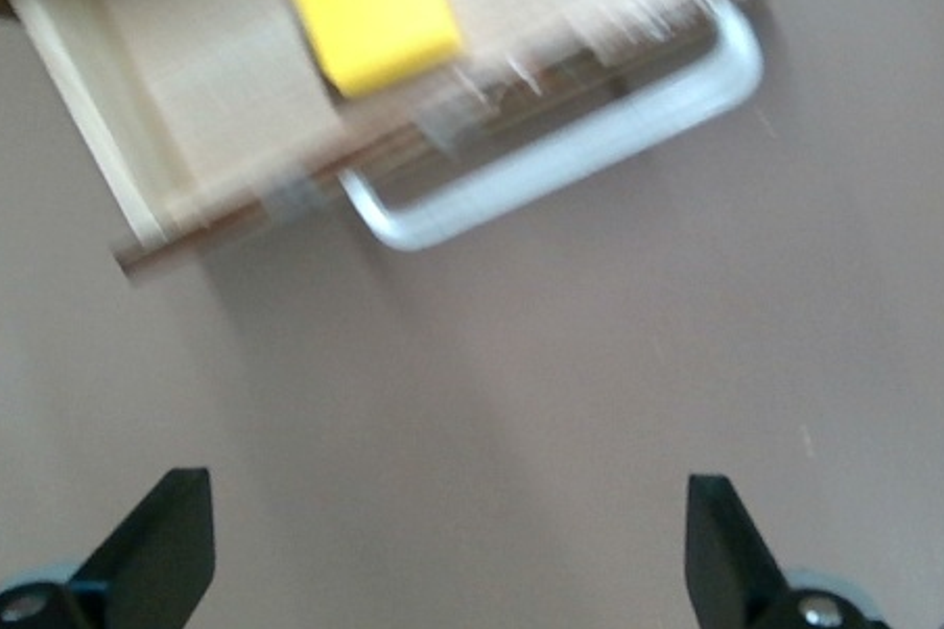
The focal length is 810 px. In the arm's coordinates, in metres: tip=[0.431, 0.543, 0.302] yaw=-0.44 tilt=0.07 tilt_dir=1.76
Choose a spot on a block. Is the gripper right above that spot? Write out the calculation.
Block: at (374, 3)
Going straight down, the gripper lands at: (509, 272)
Gap right in the picture ≈ -0.041 m
Gap up in the picture ≈ 0.123 m
Picture right, in the arm's axes = (cos(yaw), sin(yaw)) = (cos(-0.44), sin(-0.44)) = (0.905, -0.426)
Picture up, in the arm's axes = (-sin(yaw), cos(yaw)) = (0.426, 0.905)
Move = gap right × picture right + gap up × picture up = -0.041 × (0.905, -0.426) + 0.123 × (0.426, 0.905) = (0.015, 0.129) m
Target = tip + move = (0.431, 0.543) + (0.015, 0.129) = (0.446, 0.672) m
Distance to move = √(0.015² + 0.129²) = 0.130 m
Lined up (within 0.02 m)? 0.130 ≥ 0.02, so no
